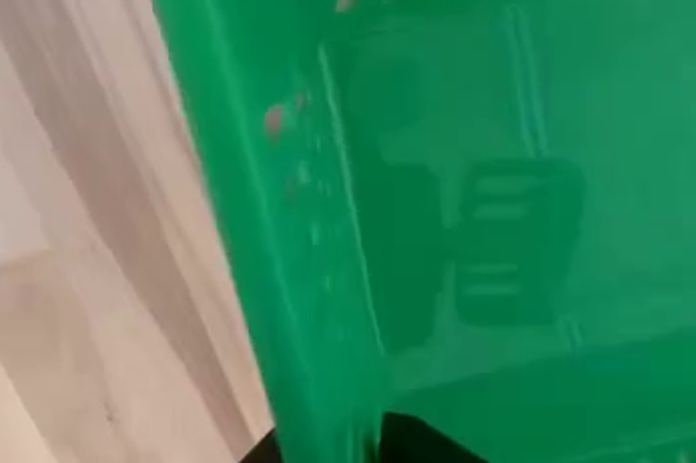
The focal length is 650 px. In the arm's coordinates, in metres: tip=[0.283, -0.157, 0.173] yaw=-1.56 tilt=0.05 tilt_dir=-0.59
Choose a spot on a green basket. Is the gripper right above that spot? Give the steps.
Green basket: pixel (618, 257)
Going straight down, the gripper lands at: (353, 429)
Error right in the picture: about 0.075 m
Error up in the picture: about 0.015 m
Picture right, in the arm's axes = (cos(yaw), sin(yaw)) = (cos(-1.56), sin(-1.56)) = (0.011, -1.000)
Picture up, in the arm's axes = (-sin(yaw), cos(yaw)) = (1.000, 0.011)
Move = error right * picture right + error up * picture up = 0.075 * (0.011, -1.000) + 0.015 * (1.000, 0.011) = (0.016, -0.075) m
New position = tip + move = (0.283, -0.157) + (0.016, -0.075) = (0.299, -0.232) m
Distance to move = sqrt(0.016^2 + (-0.075)^2) = 0.077 m
Lined up (within 0.02 m)? 0.077 >= 0.02, so no
